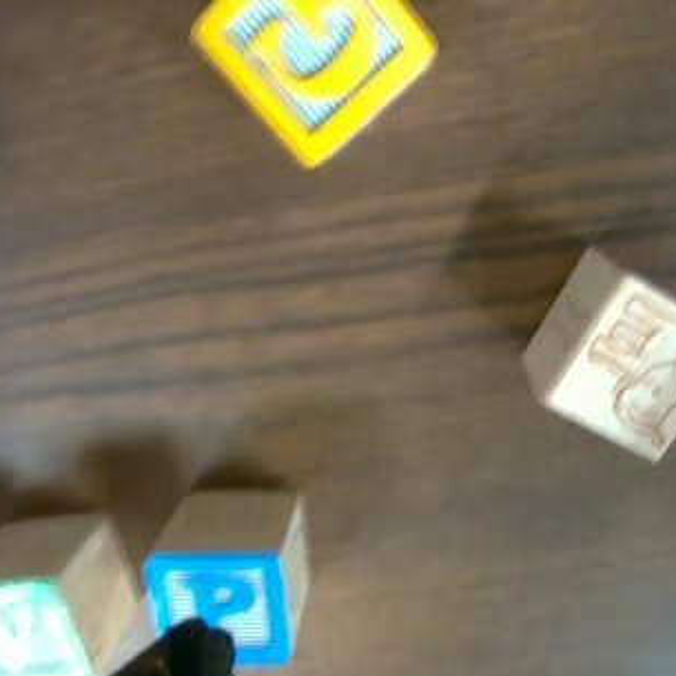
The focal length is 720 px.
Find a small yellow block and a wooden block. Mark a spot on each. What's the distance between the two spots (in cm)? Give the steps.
Small yellow block: at (318, 58), depth: about 12.3 cm
Wooden block: at (628, 355), depth: about 14.6 cm
Difference in the image plane: about 7.7 cm
Depth difference = 14.6 - 12.3 = 2.3 cm
Total distance = sqrt(difference in the image plane^2 + depth difference^2) = sqrt(7.7^2 + 2.3^2) = 8.0 cm
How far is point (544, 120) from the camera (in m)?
0.156
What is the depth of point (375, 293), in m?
0.169
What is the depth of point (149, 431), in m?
0.180
